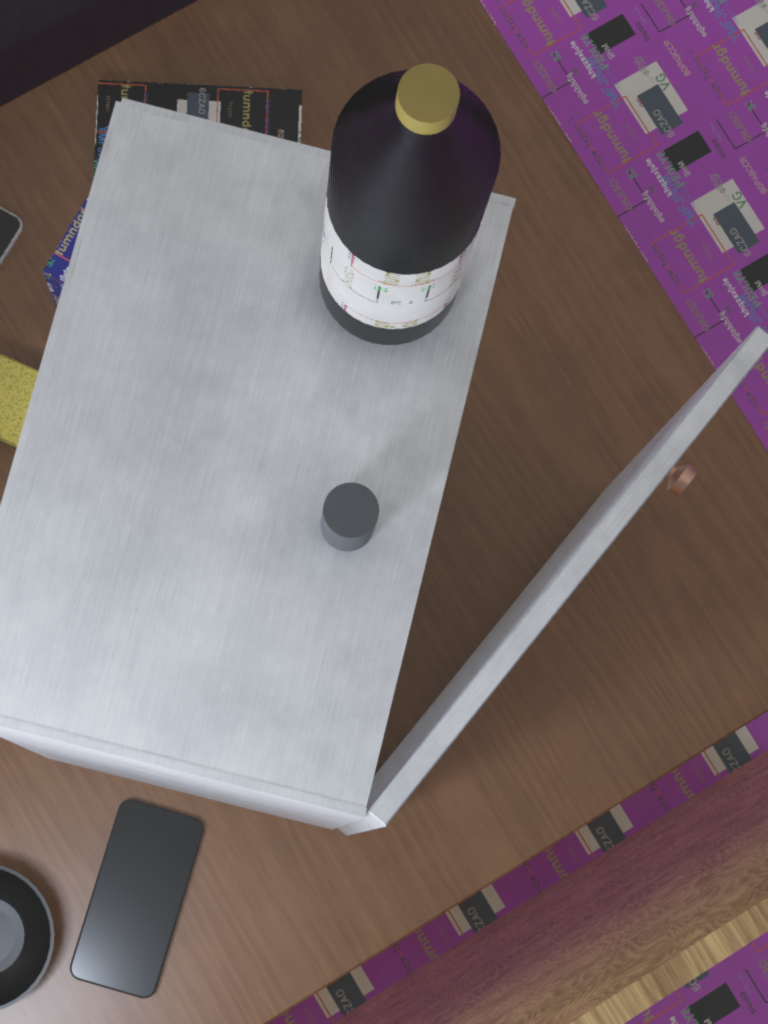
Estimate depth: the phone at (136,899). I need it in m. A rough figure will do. about 1.7 m
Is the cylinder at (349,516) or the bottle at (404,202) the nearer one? the bottle
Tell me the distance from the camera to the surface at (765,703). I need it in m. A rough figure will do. about 1.8 m
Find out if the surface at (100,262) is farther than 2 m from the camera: no
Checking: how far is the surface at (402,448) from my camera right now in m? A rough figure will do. about 1.2 m
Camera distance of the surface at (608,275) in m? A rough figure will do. about 1.9 m
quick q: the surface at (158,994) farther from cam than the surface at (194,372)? yes
